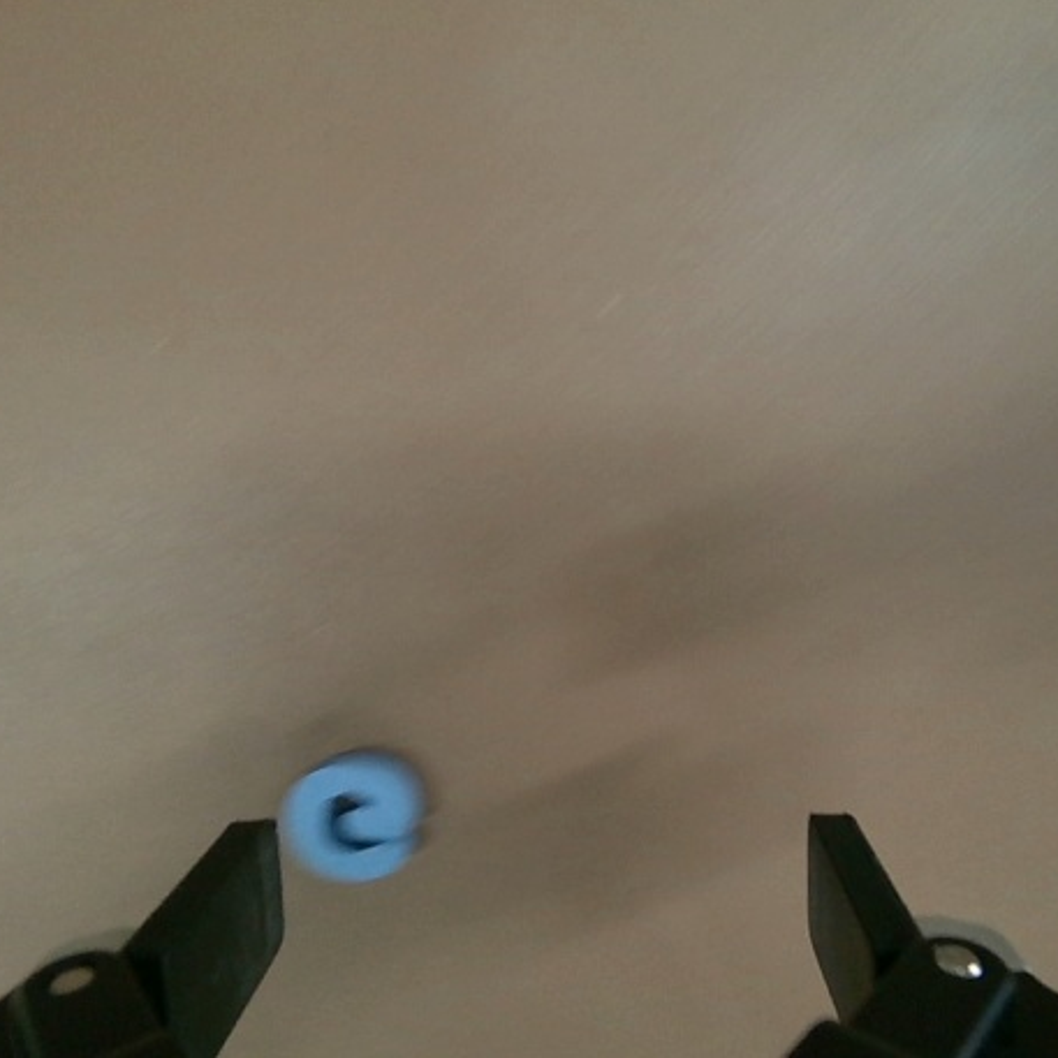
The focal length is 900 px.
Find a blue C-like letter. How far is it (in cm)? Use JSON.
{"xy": [355, 816], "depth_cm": 22.3}
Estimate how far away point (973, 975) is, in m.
0.100
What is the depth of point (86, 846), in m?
0.232
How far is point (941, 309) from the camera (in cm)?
20.6
